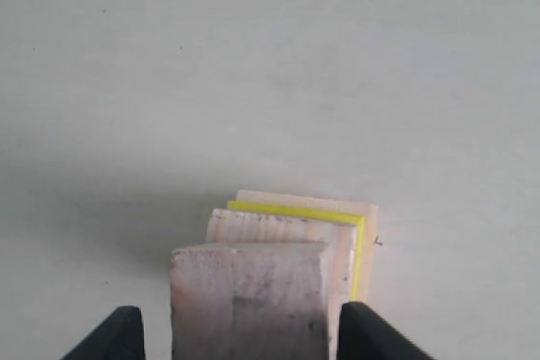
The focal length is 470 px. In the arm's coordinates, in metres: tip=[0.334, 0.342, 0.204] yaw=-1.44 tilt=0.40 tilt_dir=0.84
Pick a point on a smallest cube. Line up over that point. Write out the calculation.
Smallest cube: at (250, 327)
Going straight down, the gripper lands at: (241, 340)
Error right in the image ≈ 0.003 m
Error up in the image ≈ 0.004 m
Image right, in the arm's axes = (cos(yaw), sin(yaw)) = (cos(-1.44), sin(-1.44)) = (0.130, -0.991)
Image up, in the arm's axes = (-sin(yaw), cos(yaw)) = (0.991, 0.130)
Move = error right × image right + error up × image up = 0.003 × (0.130, -0.991) + 0.004 × (0.991, 0.130) = (0.004, -0.002) m
New position = tip + move = (0.334, 0.342) + (0.004, -0.002) = (0.338, 0.340) m
Length of the move = √(0.004² + (-0.002)²) = 0.004 m
Lined up before the move (within 0.02 m)? 0.004 < 0.02, so yes
